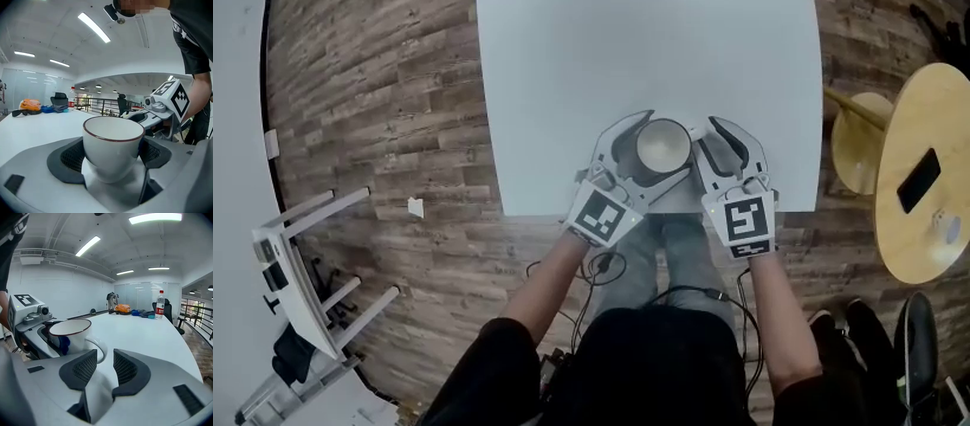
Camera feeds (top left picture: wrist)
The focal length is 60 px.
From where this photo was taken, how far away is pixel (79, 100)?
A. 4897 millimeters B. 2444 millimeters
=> A
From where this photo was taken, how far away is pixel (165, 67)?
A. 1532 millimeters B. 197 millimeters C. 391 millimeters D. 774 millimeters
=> A
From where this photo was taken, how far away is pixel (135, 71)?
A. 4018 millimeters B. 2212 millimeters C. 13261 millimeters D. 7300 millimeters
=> B
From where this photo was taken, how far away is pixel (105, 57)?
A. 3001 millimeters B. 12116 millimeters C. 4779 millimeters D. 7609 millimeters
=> A
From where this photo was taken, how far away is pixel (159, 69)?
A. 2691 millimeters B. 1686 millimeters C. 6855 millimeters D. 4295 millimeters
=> B
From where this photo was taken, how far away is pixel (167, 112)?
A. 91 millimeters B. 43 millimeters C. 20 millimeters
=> A
